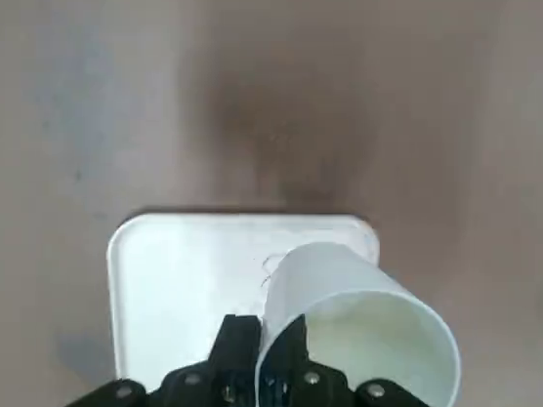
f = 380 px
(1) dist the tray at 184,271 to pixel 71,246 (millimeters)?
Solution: around 87 millimeters
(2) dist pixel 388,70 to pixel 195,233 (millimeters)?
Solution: around 198 millimeters
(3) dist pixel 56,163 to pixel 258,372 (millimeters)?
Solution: around 239 millimeters
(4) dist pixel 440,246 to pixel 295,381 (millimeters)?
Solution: around 289 millimeters
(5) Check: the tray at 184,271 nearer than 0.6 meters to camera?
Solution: yes
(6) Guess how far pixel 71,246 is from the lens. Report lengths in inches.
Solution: around 11.7 inches
